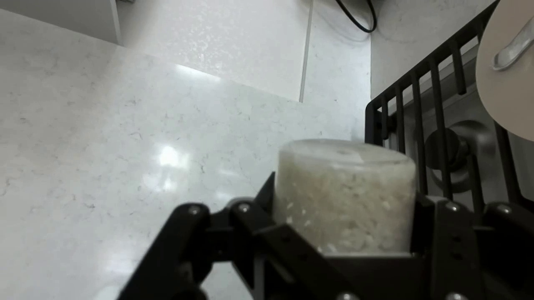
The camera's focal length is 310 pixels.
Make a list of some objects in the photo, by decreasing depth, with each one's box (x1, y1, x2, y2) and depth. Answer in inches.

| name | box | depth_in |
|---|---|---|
| black gas stove | [365, 2, 534, 217] | 15.8 |
| beige round lid | [476, 0, 534, 140] | 11.3 |

